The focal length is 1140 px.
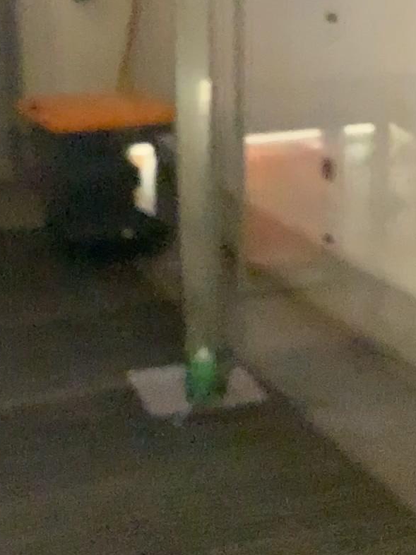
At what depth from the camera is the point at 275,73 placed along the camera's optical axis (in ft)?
15.0

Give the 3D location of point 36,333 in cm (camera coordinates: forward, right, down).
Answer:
(442, -67, 22)

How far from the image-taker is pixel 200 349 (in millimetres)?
4107

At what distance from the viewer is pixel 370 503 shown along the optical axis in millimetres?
3134

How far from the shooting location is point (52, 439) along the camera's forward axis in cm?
351

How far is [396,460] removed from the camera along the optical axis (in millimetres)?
3361

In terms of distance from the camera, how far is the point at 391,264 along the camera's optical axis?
13.3 feet

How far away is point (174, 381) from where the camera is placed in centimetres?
372

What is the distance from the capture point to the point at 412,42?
3704 mm

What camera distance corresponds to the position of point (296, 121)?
4494 millimetres
